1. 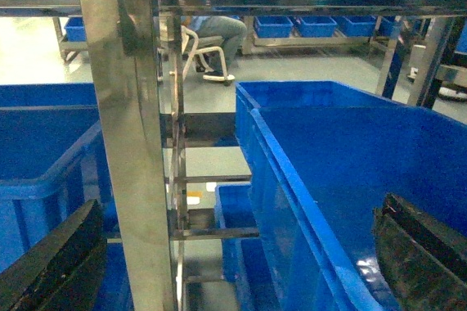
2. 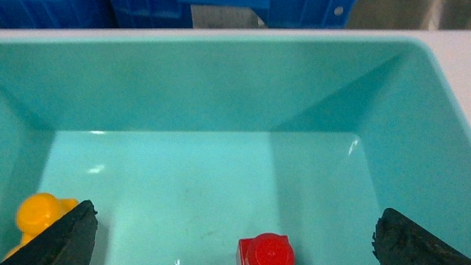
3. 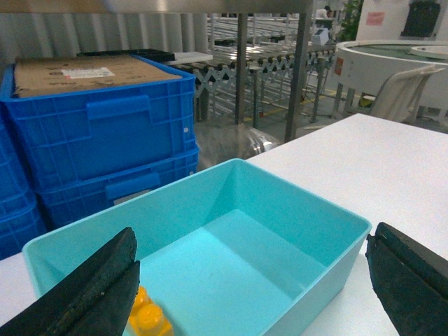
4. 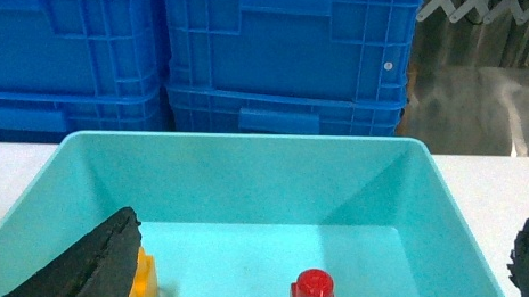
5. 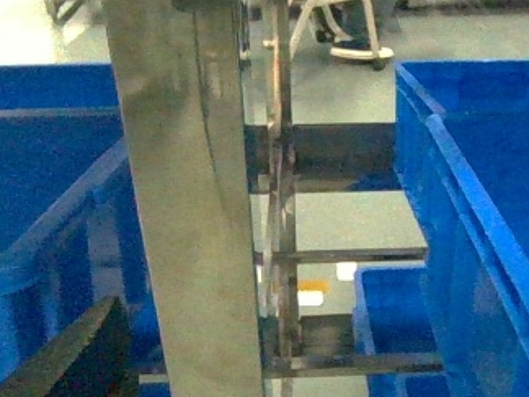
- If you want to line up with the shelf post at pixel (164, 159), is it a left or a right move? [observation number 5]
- left
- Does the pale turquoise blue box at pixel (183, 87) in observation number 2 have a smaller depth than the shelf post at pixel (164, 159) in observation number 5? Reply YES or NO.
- NO
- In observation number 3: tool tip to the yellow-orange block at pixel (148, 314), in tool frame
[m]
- left 0.085 meters, down 0.181 meters and forward 0.090 meters
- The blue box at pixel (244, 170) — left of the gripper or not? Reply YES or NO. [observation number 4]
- YES
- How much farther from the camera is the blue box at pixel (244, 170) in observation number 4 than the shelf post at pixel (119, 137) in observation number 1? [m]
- 0.198 meters
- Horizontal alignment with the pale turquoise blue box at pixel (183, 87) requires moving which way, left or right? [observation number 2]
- left
